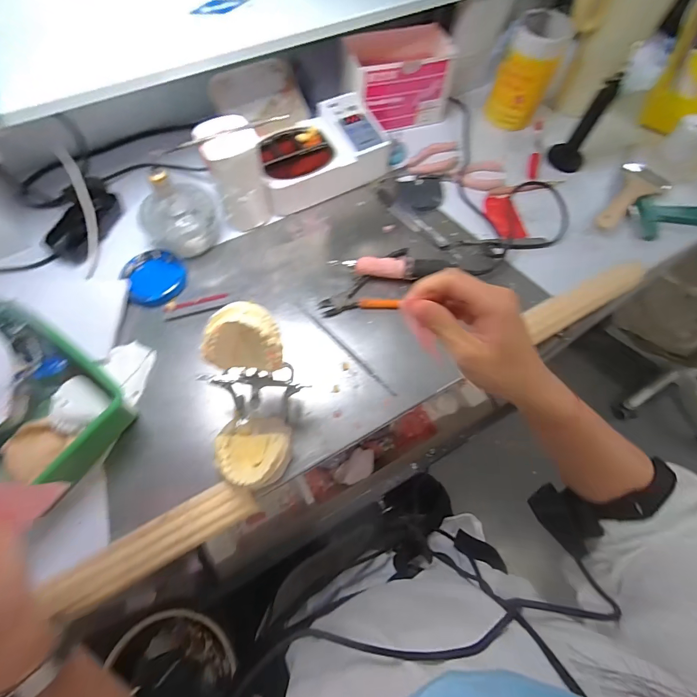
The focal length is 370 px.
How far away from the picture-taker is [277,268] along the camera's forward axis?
1.651 ft

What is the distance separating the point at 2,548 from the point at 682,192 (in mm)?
938

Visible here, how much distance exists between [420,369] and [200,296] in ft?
0.958

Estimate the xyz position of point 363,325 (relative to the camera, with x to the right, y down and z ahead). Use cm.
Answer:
(1.9, -2.9, 46.6)

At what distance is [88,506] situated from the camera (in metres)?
0.369

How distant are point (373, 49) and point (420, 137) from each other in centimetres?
15.7

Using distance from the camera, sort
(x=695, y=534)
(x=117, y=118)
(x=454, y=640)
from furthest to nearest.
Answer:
1. (x=117, y=118)
2. (x=695, y=534)
3. (x=454, y=640)

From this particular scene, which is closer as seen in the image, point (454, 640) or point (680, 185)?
point (454, 640)

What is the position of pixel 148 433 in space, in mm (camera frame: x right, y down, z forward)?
(-221, 93, 407)

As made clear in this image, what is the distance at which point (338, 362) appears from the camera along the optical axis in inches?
17.62

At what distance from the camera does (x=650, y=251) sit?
657mm

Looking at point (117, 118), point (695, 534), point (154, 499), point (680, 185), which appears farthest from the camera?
point (680, 185)

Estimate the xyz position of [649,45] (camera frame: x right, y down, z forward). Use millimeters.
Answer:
(551, -556, 682)

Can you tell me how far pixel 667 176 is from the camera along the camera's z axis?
596mm

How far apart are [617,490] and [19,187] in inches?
31.27

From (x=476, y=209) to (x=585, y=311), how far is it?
0.695 feet

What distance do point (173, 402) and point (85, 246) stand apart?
0.246 m

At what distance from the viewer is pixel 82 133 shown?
1.611 feet

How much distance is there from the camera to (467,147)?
1.945 ft

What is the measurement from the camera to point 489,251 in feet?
1.667

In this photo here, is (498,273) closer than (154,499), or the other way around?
(154,499)

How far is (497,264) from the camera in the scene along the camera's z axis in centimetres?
50.2
